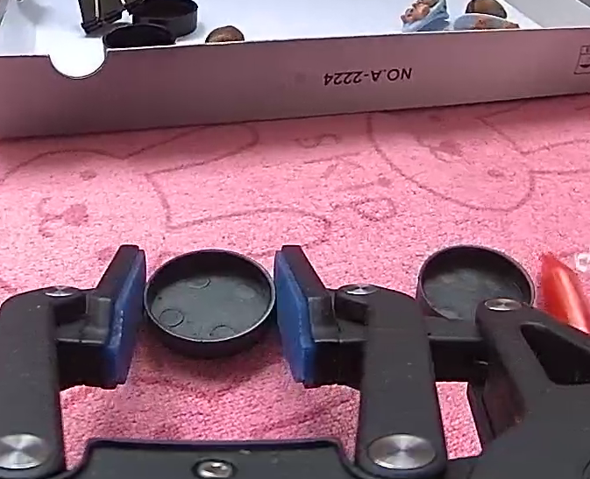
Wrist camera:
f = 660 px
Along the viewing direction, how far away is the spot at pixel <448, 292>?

About 18.1 centimeters.

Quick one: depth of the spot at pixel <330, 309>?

Roughly 11.6 centimeters from the viewpoint.

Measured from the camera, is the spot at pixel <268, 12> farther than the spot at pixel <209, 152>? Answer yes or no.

Yes

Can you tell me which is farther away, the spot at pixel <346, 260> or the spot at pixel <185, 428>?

Probably the spot at pixel <346, 260>.

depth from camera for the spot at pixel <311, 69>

Looks like 24.2 centimeters.

